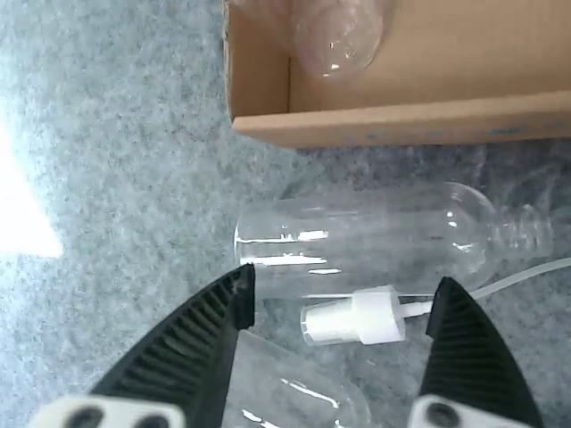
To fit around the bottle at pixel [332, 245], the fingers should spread 2 inches.
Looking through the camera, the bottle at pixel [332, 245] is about 7 inches away.
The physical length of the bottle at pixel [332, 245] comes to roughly 5 inches.
